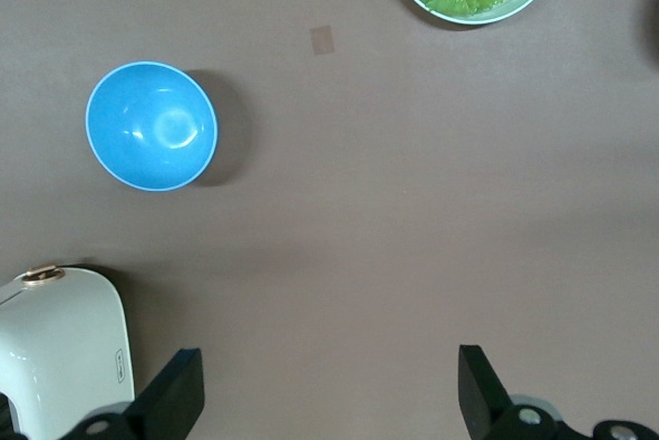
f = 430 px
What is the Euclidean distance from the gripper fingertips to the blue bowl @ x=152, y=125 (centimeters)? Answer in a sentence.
I estimate 42.8cm.
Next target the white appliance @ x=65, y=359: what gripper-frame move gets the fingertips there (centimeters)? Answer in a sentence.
It's 28.9cm to the left, 13.1cm down and 25.9cm forward.
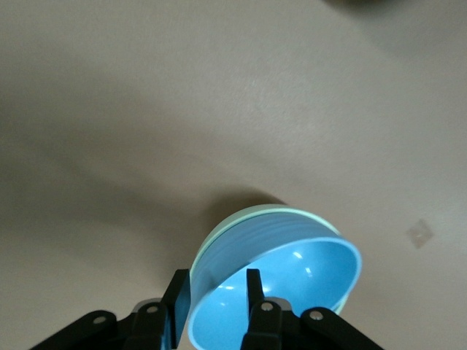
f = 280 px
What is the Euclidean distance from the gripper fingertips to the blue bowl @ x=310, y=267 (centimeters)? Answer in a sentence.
I estimate 10.9cm.
